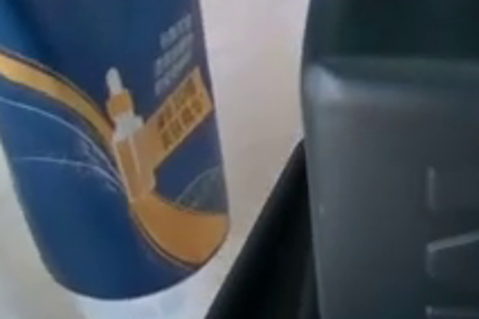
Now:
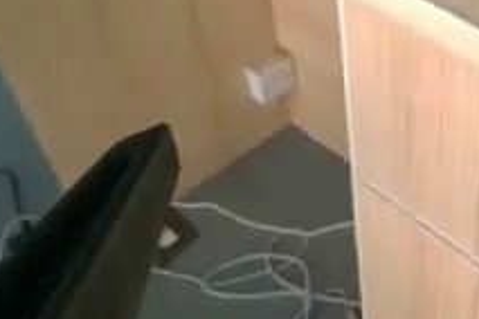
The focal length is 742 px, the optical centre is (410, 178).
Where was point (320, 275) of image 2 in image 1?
out of view
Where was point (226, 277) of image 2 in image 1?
out of view
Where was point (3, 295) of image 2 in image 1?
on the gripper
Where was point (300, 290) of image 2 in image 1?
out of view
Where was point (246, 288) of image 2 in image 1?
out of view
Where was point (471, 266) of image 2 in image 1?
out of view
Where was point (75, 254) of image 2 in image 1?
on the gripper
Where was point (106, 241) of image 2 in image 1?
on the gripper
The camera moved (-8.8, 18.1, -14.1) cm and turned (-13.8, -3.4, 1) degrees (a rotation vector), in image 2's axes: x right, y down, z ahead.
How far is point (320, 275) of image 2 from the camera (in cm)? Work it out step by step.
Same point in image 1: out of view, so can't triangulate
Estimated depth ≈ 132.4 cm
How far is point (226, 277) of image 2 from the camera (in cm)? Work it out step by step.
Same point in image 1: out of view, so can't triangulate
Estimated depth ≈ 136.1 cm
